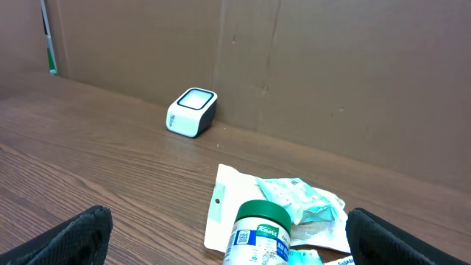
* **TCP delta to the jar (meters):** 0.02 to the right, 0.12 down, 0.11 forward
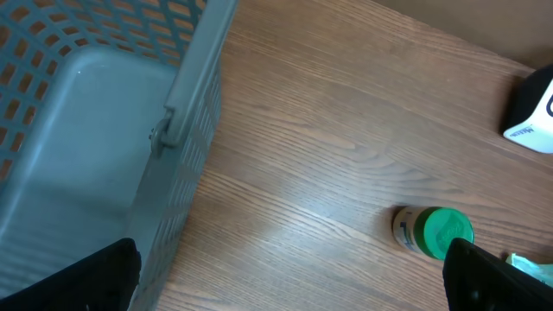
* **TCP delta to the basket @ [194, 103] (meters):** 0.04 to the left, 0.03 up, 0.08 forward
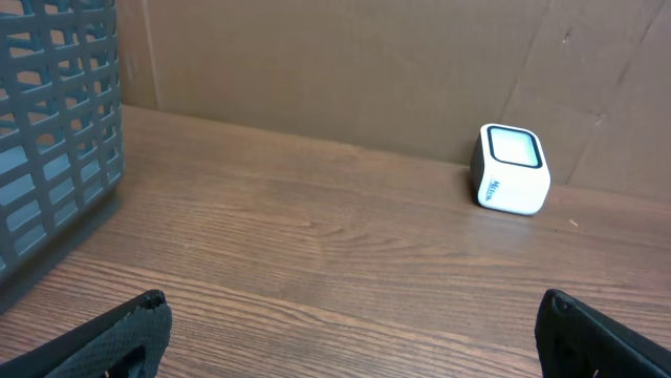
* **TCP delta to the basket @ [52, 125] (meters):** 0.21 to the left, 0.00 up, 0.18 forward
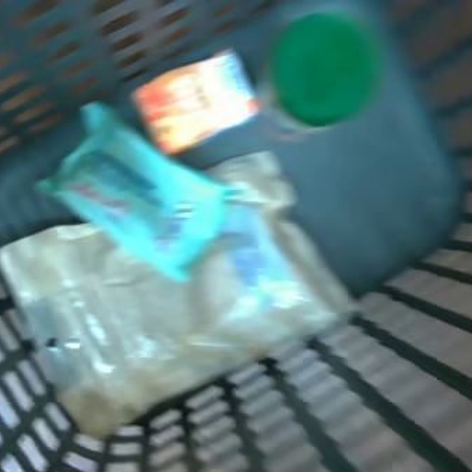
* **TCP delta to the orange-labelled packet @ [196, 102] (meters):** 0.01 to the left, 0.02 up, 0.29 forward
